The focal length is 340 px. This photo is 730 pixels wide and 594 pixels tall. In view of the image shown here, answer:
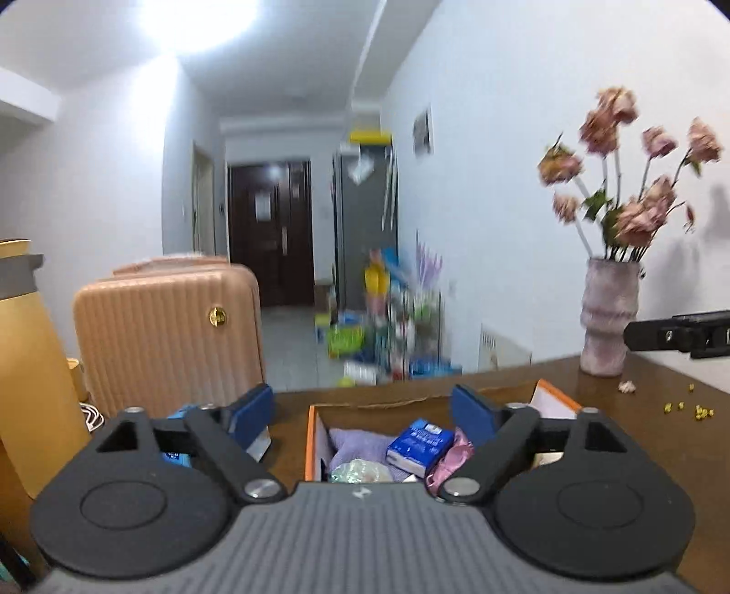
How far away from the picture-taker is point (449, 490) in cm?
5.9

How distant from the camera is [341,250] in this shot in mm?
3027

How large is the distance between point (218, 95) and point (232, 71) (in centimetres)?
62.3

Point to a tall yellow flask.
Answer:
[28, 366]

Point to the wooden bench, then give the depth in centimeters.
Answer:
[648,389], 48.1 centimeters

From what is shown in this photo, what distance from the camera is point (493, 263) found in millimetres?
1472

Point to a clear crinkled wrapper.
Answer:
(361, 471)

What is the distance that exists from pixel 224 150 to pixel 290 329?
2.723m

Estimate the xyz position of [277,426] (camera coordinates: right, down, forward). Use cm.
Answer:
(-13.0, 18.4, 48.3)

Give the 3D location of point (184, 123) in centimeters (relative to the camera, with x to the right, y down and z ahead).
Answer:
(-167.1, -169.5, 254.3)

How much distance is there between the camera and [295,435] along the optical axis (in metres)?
0.461

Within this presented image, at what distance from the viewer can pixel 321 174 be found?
4473 millimetres

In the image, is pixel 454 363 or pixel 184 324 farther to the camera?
pixel 454 363

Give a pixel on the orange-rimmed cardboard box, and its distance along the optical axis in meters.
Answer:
(311, 439), 0.335 meters

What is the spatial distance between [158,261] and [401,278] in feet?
6.810

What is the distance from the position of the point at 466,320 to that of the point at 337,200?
1.721m

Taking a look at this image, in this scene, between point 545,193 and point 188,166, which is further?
point 188,166

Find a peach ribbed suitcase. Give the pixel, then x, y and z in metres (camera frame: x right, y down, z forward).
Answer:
[169, 334], at (-0.268, 0.040, 0.417)

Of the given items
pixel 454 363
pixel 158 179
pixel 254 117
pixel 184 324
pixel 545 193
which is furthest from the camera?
pixel 254 117

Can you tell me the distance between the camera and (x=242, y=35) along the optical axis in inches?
77.43

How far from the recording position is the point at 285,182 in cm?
441.8

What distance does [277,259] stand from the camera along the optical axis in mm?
4587

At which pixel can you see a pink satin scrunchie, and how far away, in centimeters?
(450, 459), 32.1 centimeters
